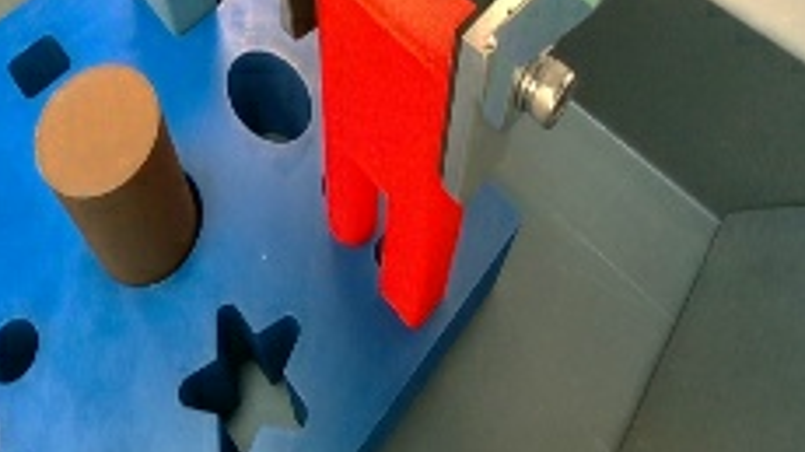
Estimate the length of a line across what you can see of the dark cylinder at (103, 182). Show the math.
Actual size ≈ 3.8 cm
Edge pixels: (62, 198), (176, 155)
Apparent size = sqrt((176 - 62)^2 + (198 - 155)^2) = 122 px
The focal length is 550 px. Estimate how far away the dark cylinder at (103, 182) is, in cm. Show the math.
Depth = focal length * actual size / apparent size = 550 * 3.8 / 122 = 17.1 cm
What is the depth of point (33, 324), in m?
0.204
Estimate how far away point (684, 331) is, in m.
0.249
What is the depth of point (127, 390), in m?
0.194
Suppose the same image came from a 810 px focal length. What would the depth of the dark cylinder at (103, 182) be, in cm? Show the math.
Depth = focal length * actual size / apparent size = 810 * 3.8 / 122 = 25.2 cm
